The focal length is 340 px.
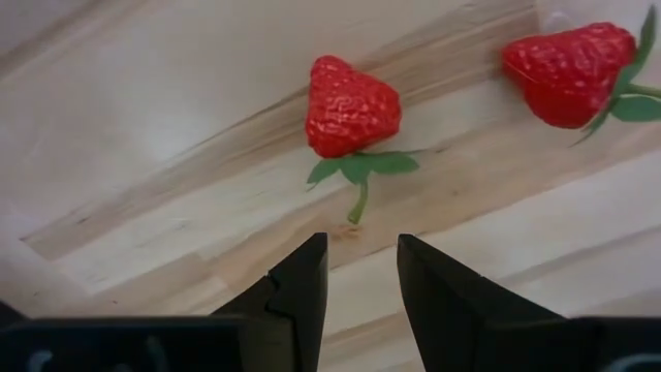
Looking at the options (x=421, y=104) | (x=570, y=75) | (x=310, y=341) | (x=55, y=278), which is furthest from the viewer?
(x=55, y=278)

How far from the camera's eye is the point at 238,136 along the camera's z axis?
15.9 cm

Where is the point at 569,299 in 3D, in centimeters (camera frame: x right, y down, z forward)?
(16.2, 7.5, 22.7)

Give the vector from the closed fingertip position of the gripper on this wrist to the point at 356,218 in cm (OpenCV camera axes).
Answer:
(0.3, -0.3, 7.8)

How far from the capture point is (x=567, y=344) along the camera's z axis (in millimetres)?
39

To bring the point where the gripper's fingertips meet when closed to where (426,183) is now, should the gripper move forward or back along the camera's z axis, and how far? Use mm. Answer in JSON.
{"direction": "forward", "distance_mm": 67}

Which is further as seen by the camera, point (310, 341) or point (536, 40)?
point (536, 40)

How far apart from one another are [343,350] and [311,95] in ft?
0.674

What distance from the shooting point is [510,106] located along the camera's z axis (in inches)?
6.11

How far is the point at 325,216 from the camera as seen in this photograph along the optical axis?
18.6 cm

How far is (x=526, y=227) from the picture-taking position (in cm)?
19.6

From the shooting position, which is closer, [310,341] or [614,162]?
[310,341]

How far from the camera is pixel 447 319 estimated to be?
7.0 cm

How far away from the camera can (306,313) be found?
0.220 ft

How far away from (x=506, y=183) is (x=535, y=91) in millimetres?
65

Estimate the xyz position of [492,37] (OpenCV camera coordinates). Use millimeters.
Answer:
(66, -63, 139)

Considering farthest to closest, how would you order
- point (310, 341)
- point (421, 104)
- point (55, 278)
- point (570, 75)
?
point (55, 278) > point (421, 104) > point (570, 75) > point (310, 341)

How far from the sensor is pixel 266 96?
0.489 feet

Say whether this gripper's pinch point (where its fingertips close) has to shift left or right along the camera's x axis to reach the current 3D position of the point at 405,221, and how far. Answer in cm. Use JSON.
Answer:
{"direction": "right", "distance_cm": 3.1}

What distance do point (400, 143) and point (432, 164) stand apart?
0.071 feet

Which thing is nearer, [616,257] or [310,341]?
[310,341]

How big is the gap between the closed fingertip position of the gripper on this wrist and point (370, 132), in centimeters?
4.2

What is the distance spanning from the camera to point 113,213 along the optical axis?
18.0cm

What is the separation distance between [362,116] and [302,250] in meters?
0.056

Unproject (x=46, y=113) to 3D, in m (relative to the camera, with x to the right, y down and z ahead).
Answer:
(-0.129, -0.034, 0.149)

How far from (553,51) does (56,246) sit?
261 millimetres

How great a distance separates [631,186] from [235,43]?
0.216 m
